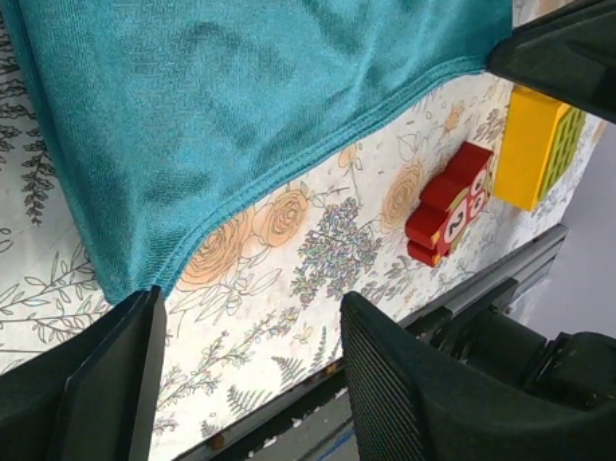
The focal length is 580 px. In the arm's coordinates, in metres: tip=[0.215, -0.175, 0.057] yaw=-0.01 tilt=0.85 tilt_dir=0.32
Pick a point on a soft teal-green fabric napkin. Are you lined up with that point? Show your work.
Soft teal-green fabric napkin: pixel (235, 24)
Going straight down, the gripper lands at: (153, 235)
Error right in the image ≈ 0.041 m
Error up in the image ≈ 0.051 m
Image right, in the arm's axes = (cos(yaw), sin(yaw)) = (cos(-0.01), sin(-0.01)) = (1.000, -0.010)
Image up, in the arm's axes = (-sin(yaw), cos(yaw)) = (0.010, 1.000)
Move = error right * image right + error up * image up = 0.041 * (1.000, -0.010) + 0.051 * (0.010, 1.000) = (0.042, 0.051) m
Target = tip + move = (0.215, -0.175) + (0.042, 0.051) = (0.257, -0.124) m
Distance to move = sqrt(0.042^2 + 0.051^2) = 0.066 m
Lined up (within 0.02 m)? 0.066 >= 0.02, so no
